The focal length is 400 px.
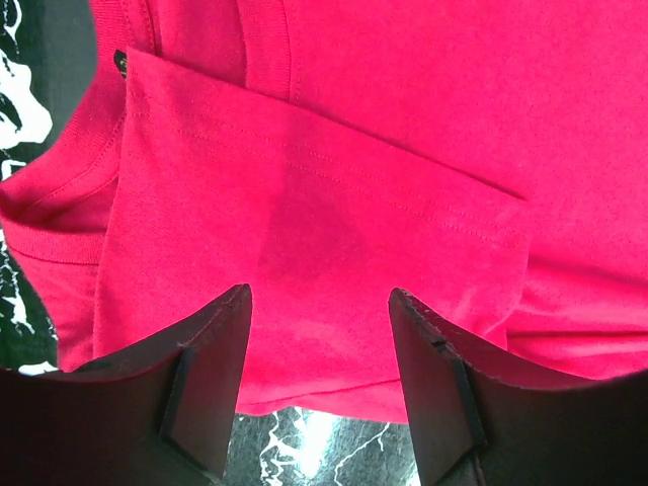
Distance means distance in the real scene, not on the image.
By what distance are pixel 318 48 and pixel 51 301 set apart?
0.166 m

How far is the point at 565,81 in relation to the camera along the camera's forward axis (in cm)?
14.8

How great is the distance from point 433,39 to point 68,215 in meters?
0.167

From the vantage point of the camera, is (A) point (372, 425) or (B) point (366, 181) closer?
(B) point (366, 181)

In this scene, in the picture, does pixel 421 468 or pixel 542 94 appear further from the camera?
pixel 542 94

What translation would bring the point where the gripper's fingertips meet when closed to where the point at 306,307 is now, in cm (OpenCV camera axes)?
(-0.7, 0.8, 3.1)

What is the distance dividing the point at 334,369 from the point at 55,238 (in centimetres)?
13.8

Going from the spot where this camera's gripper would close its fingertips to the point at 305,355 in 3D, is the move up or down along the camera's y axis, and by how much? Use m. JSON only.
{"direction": "down", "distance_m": 0.034}

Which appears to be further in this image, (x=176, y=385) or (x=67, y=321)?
(x=67, y=321)

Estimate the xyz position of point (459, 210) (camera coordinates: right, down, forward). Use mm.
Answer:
(56, -15, 166)

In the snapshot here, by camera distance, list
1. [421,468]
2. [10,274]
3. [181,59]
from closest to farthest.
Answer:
[421,468] → [181,59] → [10,274]

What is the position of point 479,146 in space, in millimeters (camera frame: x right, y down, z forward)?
(62, -41, 159)

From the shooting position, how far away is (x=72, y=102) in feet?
0.518

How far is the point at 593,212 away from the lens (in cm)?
16.7

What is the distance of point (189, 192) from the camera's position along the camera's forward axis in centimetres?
16.3

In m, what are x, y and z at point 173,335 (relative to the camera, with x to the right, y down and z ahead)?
(-0.036, 0.021, 0.093)

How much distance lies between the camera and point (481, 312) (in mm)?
179

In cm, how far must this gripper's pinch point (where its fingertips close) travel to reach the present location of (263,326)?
4.8

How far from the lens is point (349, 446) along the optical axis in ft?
0.738

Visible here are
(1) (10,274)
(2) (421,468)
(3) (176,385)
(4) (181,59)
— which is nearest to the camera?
(3) (176,385)

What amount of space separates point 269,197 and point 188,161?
0.035 meters

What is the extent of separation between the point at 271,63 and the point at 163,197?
6.9 cm

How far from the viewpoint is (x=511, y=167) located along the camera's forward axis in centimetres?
16.2

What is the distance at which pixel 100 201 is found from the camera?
0.169m

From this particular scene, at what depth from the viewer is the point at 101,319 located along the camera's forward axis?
0.176m

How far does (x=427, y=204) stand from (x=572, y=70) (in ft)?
0.237

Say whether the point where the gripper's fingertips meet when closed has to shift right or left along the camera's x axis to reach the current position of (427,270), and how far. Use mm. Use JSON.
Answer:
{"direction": "right", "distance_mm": 48}
